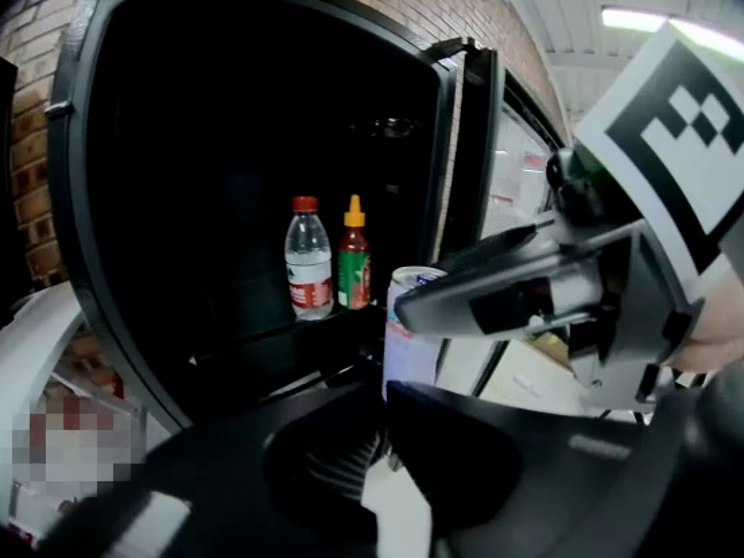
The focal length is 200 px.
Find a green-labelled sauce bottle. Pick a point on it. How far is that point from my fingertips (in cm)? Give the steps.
Where the fingertips would meet: at (394, 378), depth ≈ 11.0 cm
Green-labelled sauce bottle: at (356, 255), depth ≈ 29.5 cm
Ahead = object depth - fingertip depth = 29.5 - 11.0 = 18.5 cm
Right of the fingertips ≈ -4.3 cm
Down from the fingertips ≈ -9.7 cm
Straight-line distance = sqrt(ahead^2 + right^2 + down^2) = sqrt(18.5^2 + (-4.3)^2 + (-9.7)^2) = 21.3 cm
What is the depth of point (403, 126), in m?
0.213
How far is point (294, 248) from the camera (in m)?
0.248
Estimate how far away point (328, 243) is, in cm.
27.8
